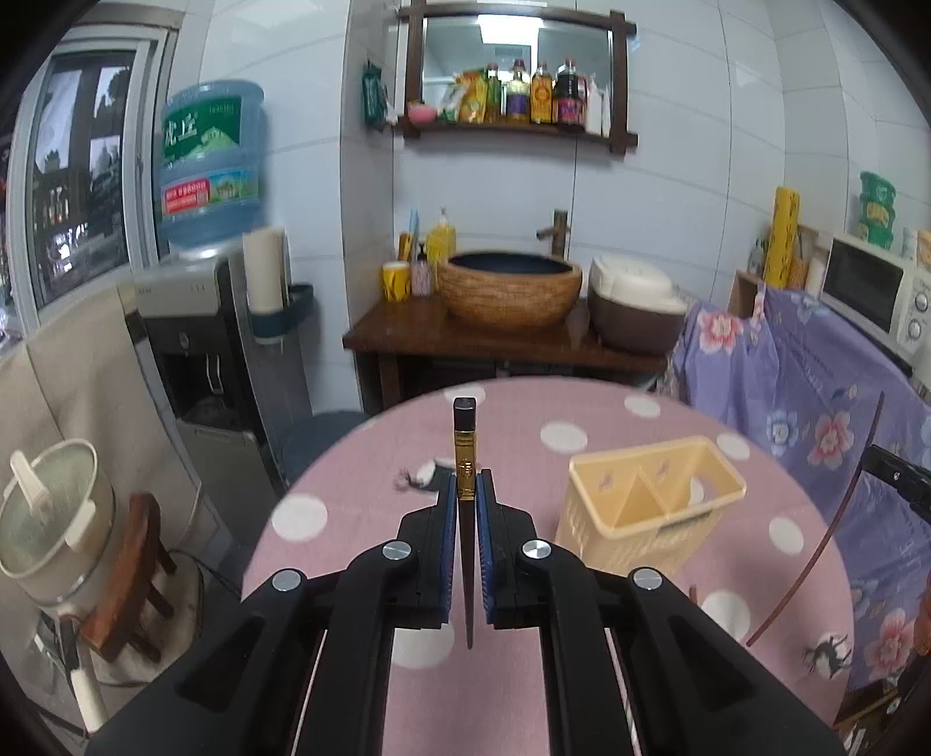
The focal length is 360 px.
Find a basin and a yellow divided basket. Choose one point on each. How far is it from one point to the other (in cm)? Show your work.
Basin: pixel (493, 289), depth ≈ 76.7 cm
Yellow divided basket: pixel (638, 505), depth ≈ 26.4 cm
Offset in the image plane ≈ 32.9 cm
Depth offset = 76.7 − 26.4 = 50.3 cm
Distance = √(offset in the image plane² + depth offset²) = √(32.9² + 50.3²) = 60.1 cm
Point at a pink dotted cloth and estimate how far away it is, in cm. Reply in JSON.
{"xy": [441, 696], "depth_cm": 21.1}
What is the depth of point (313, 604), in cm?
6.0
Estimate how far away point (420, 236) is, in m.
1.10
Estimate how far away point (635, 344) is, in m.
0.74
